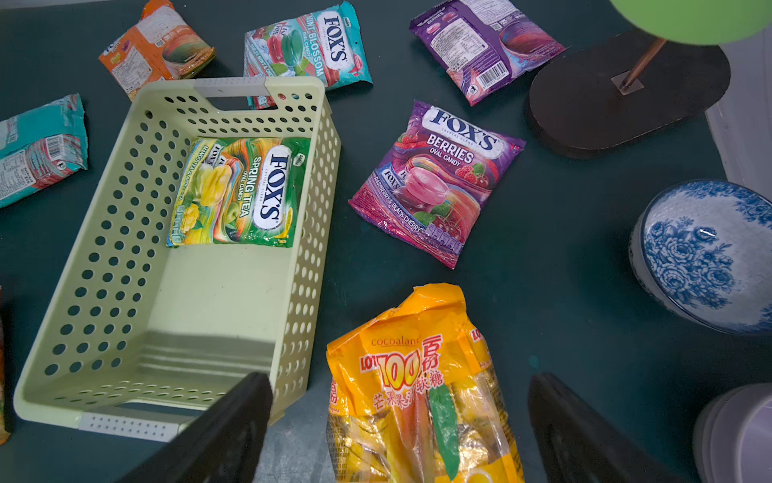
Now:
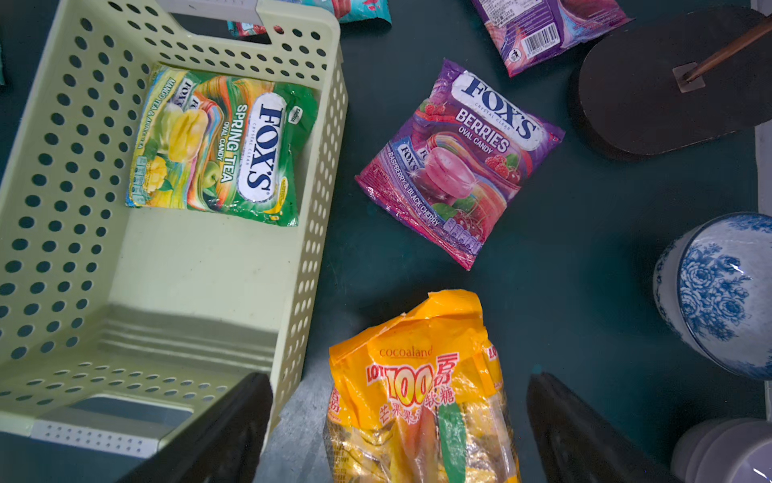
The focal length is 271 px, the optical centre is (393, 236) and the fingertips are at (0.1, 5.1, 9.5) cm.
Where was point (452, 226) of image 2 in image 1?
[433, 229]
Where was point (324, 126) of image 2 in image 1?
[316, 160]
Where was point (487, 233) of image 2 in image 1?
[465, 233]
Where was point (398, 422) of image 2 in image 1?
[393, 411]
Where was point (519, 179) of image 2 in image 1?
[487, 183]
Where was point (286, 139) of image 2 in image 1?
[291, 178]
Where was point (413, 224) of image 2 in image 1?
[399, 234]
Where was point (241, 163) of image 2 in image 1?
[256, 200]
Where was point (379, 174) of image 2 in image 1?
[367, 196]
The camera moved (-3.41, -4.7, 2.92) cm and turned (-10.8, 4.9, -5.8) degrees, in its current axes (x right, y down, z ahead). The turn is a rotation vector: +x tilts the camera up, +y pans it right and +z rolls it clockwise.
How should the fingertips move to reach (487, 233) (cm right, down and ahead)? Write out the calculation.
Same point in image 1: (465, 233)
Lens distortion: small
Without the rotation = (465, 233) rotated by (10.8, -4.9, 5.8) degrees = (444, 188)
Parallax in y = 188 - 233 = -45 px
Pixels from centre = 188 - 236 = -48 px
Depth = (focal length × move down - pixels from centre × move ahead) / parallax = (271 × (-4.7) - (-48) × 2.92) / (-45) = (-1273.7 - (-140.16)) / (-45) = -1133.54 / (-45) = 25.2 cm
Right of the camera = (x - centre x) × depth / focal length = (487 - 393) × 25.2 / 271 = 8.7 cm
Down from the camera = (y - centre y) × depth / focal length = (233 - 236) × 25.2 / 271 = -0.3 cm
Offset = (right, down, depth) - fingertips = (8.7, -0.3, 25.2) - (0.1, 5.1, 9.5) = (8.6, -5.4, 15.7) cm
Between the fingers? no
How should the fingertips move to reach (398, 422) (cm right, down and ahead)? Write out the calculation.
Same point in image 1: (393, 411)
Lens distortion: small
Without the rotation = (393, 411) rotated by (10.8, -4.9, 5.8) degrees = (357, 345)
Parallax in y = 345 - 422 = -77 px
Pixels from centre = 345 - 236 = 109 px
Depth = (focal length × move down - pixels from centre × move ahead) / parallax = (271 × (-4.7) - 109 × 2.92) / (-77) = (-1273.7 - 318.28) / (-77) = -1591.98 / (-77) = 20.7 cm
Right of the camera ≈ 0.3 cm
Down from the camera ≈ 13.3 cm
Offset = (right, down, depth) - fingertips = (0.3, 13.3, 20.7) - (0.1, 5.1, 9.5) = (0.2, 8.2, 11.2) cm
Between the fingers? no
